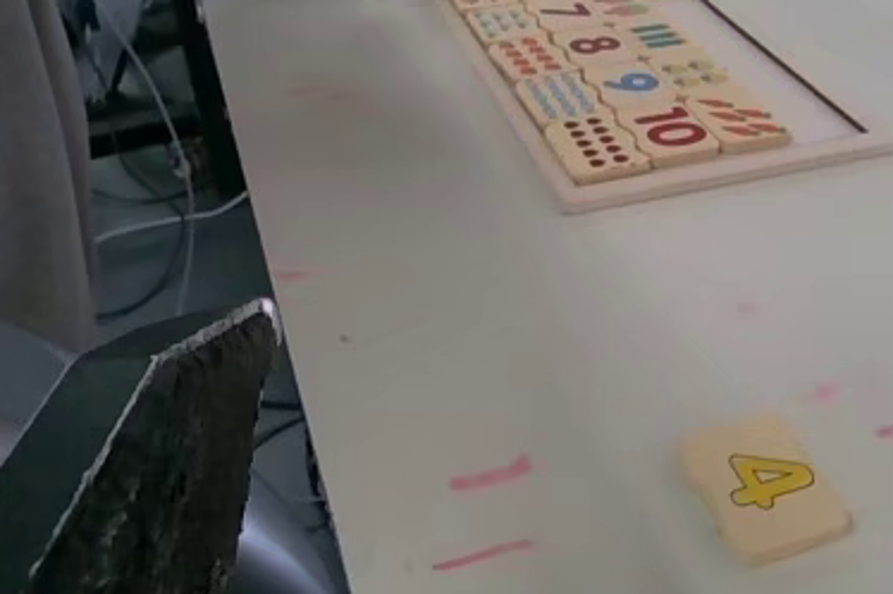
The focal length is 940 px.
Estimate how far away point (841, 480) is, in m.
0.22
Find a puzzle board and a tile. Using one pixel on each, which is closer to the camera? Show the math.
Puzzle board: at (638, 96), depth ~ 36.2 cm
Tile: at (772, 502), depth ~ 21.6 cm
Comparison: 21.6 < 36.2
Answer: tile
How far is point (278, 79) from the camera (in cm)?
39.1
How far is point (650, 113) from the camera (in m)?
0.35
